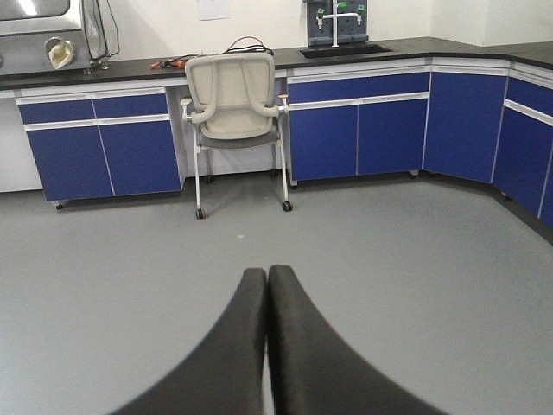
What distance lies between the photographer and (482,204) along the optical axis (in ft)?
7.25

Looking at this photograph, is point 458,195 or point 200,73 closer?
point 200,73

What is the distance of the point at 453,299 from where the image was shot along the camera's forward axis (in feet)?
5.12

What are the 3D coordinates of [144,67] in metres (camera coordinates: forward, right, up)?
(2.405, -0.689, 0.680)

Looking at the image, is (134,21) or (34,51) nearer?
(34,51)

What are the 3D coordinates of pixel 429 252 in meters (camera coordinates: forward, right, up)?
(1.844, 0.709, -0.282)

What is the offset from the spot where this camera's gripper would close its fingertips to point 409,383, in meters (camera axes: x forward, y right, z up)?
(1.124, 0.419, -0.542)

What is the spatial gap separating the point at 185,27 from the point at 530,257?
232.5 centimetres

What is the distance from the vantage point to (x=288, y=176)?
2.70 m

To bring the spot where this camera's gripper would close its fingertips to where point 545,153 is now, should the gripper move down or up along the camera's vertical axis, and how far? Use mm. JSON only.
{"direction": "up", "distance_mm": 178}

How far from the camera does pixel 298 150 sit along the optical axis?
243.2 centimetres

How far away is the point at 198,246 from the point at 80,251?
0.58 meters

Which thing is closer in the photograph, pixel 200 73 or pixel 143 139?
pixel 200 73

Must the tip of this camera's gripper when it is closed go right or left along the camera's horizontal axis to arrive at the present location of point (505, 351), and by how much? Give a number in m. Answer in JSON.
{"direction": "right", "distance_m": 0.746}

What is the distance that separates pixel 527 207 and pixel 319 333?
2269mm

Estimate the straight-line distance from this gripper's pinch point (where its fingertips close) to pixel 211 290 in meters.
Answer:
1.65

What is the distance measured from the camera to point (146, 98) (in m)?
2.25

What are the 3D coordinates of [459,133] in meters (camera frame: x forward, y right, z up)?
(2.297, 1.040, 0.294)

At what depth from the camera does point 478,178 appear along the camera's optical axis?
2.32m

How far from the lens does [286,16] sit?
9.114 ft

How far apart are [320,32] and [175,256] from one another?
174.0 centimetres

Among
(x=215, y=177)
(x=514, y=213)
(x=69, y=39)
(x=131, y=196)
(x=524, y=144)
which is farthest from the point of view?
(x=215, y=177)

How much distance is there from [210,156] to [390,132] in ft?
3.72

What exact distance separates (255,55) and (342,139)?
0.74m

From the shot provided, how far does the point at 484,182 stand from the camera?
230.6cm

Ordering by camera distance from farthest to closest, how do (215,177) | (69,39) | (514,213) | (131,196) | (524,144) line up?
1. (215,177)
2. (131,196)
3. (69,39)
4. (514,213)
5. (524,144)

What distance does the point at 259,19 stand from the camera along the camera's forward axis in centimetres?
277.1
